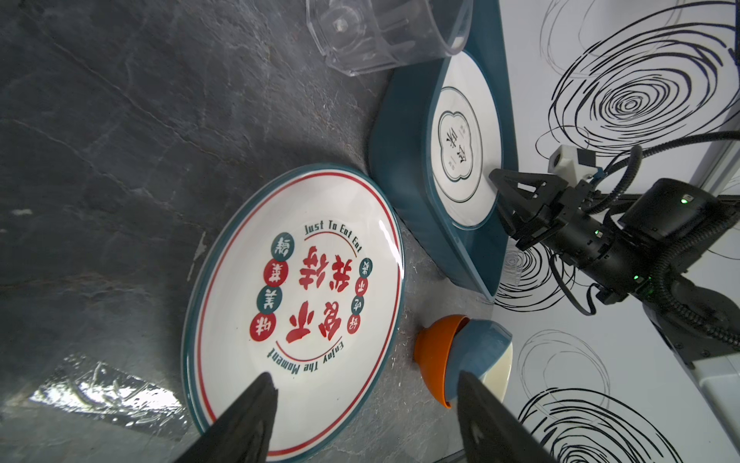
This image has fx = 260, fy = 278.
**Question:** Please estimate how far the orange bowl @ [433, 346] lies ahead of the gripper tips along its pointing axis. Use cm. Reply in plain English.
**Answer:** About 17.4 cm.

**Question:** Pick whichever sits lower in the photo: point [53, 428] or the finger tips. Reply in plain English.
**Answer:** Point [53, 428] is lower in the photo.

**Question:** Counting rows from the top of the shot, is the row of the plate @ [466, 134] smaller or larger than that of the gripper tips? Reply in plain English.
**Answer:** The row number is smaller for the plate @ [466, 134].

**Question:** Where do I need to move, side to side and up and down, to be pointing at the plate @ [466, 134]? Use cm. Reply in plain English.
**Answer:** It needs 14.2 cm to the right and 4.5 cm up.

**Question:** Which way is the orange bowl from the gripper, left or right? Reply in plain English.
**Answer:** Easy: right.

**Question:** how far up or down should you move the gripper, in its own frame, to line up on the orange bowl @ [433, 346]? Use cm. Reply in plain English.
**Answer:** In the gripper's frame, the vertical correction needed to align with the orange bowl @ [433, 346] is 17.9 cm down.

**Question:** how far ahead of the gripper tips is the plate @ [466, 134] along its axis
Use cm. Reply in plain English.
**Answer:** I'd say 31.5 cm.

